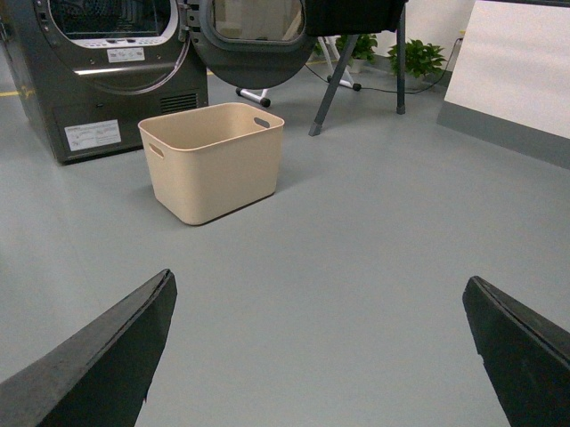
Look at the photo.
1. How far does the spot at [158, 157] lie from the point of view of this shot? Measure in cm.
The camera is 96.0cm from the spot at [158, 157].
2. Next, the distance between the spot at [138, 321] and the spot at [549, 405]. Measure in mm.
It's about 88mm.
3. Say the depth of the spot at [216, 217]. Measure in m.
1.053m.
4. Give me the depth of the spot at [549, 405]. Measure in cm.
Roughly 7.2cm.
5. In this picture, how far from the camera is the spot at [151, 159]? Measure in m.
I'd estimate 0.996m.
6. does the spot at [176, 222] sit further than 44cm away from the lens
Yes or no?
yes
